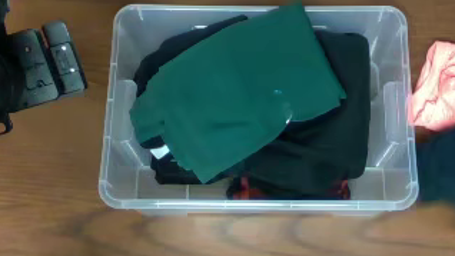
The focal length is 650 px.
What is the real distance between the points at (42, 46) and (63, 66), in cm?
3.1
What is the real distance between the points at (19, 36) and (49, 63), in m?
0.034
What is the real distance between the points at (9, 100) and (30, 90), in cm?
3.8
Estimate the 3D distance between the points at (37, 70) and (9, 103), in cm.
4.3
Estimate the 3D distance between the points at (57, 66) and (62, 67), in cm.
0.4
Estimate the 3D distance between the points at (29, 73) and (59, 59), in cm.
3.1
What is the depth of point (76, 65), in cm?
59.2
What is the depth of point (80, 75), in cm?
59.4
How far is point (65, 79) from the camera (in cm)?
59.5
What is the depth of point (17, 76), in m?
0.552
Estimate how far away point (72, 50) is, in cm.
59.0
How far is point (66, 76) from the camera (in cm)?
59.4
